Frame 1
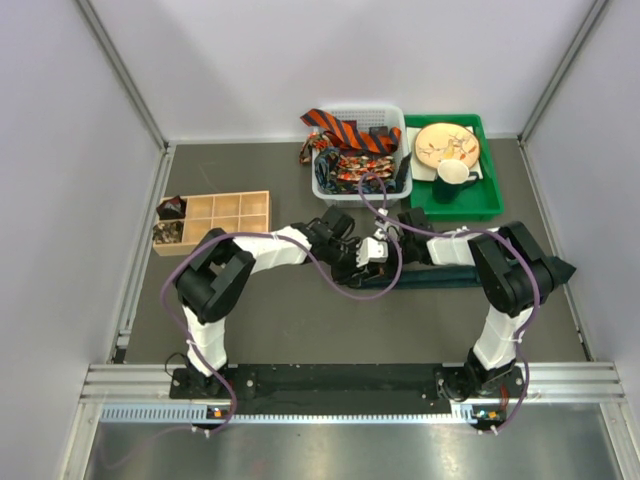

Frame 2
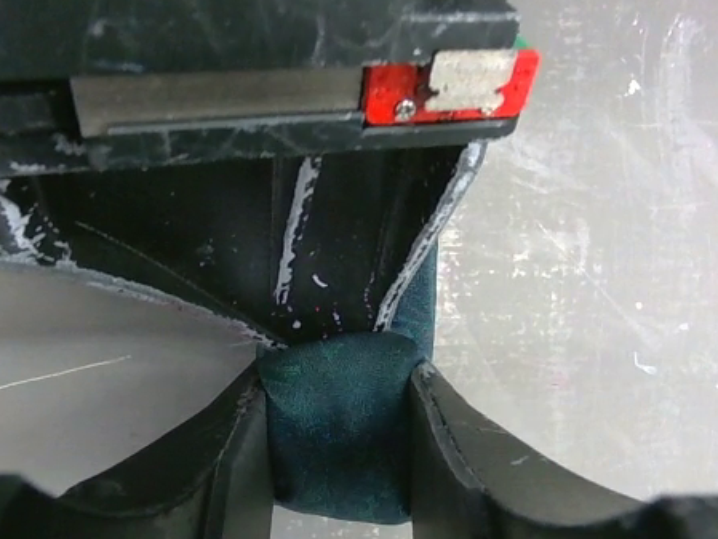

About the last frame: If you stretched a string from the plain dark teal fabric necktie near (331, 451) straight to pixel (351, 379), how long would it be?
Roughly 16mm in a straight line.
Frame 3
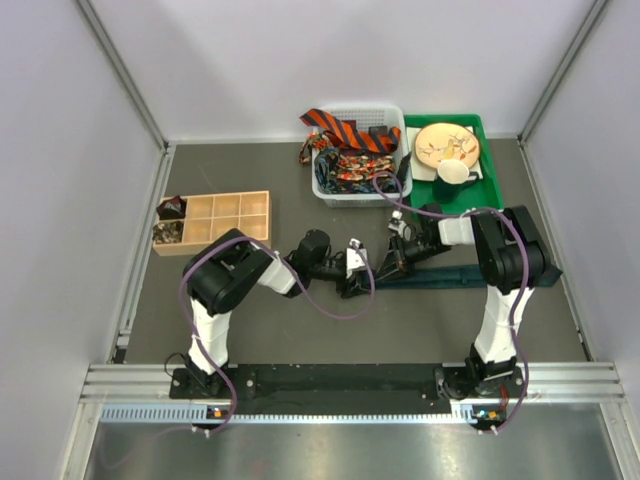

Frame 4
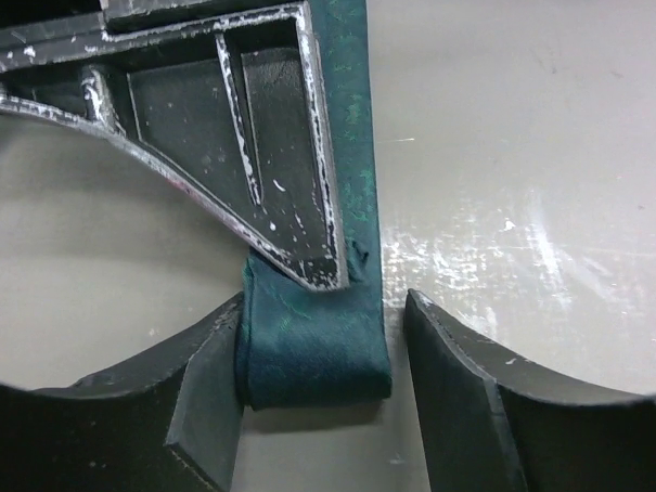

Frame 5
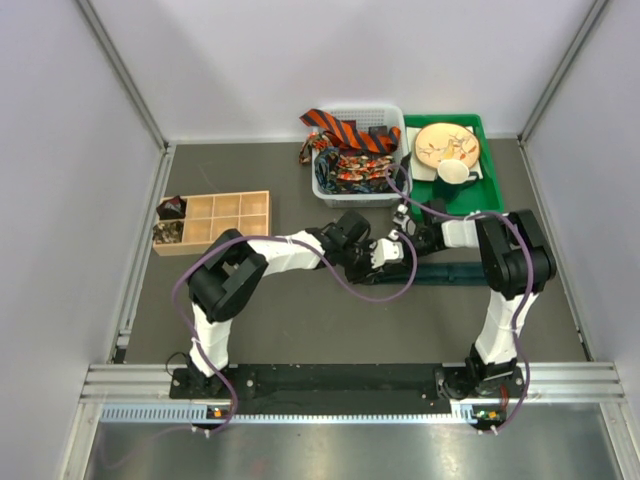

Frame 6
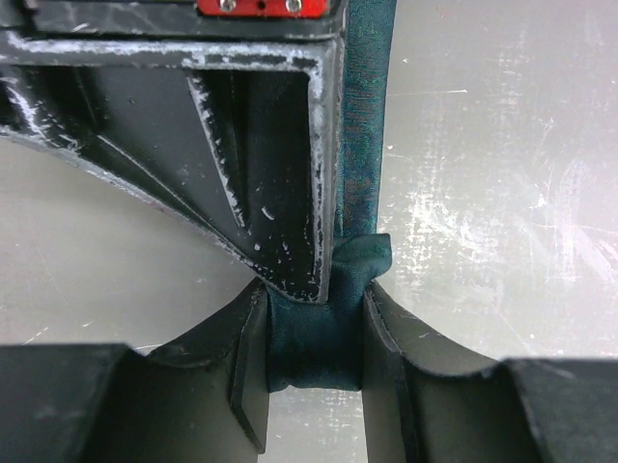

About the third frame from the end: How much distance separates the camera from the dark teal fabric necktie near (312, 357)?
Estimated at 121mm.
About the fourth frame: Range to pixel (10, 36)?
109mm, roughly.
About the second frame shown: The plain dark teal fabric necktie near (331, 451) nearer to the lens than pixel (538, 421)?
Yes
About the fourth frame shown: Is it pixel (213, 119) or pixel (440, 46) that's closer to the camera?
Pretty sure it's pixel (213, 119).
